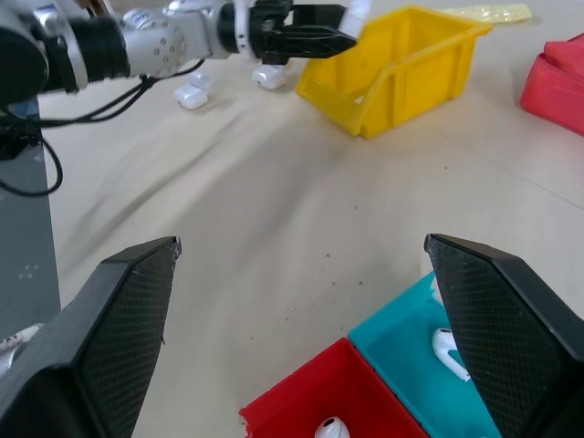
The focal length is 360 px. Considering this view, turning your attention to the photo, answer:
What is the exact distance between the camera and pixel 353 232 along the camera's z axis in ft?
1.020

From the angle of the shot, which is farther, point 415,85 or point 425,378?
point 415,85

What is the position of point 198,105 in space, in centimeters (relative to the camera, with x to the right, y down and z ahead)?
(-12.6, -15.7, 50.8)

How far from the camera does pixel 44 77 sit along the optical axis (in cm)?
28.5

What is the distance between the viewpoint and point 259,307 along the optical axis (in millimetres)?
278

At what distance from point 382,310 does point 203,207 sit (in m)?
0.211

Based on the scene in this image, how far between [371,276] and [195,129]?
31.0cm

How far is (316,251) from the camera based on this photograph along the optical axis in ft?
0.996

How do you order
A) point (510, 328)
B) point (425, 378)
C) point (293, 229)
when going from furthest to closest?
point (293, 229) > point (425, 378) > point (510, 328)

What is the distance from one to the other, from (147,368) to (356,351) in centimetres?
15.6

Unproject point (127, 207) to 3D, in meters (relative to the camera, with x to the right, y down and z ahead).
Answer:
(-0.170, -0.011, 0.382)

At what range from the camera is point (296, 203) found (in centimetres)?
34.4

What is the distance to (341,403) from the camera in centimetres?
21.0

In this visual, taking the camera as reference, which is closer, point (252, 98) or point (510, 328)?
point (510, 328)

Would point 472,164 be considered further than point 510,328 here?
Yes

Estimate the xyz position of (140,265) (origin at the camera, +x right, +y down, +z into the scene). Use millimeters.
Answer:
(-31, 10, 77)

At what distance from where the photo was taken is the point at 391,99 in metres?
0.376

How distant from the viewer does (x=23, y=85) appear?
0.913ft

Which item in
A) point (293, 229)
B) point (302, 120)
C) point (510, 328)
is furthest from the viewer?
point (302, 120)

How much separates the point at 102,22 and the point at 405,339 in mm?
348

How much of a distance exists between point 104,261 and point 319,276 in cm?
22.2

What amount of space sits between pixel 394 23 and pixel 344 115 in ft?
0.579

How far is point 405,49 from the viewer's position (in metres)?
0.492
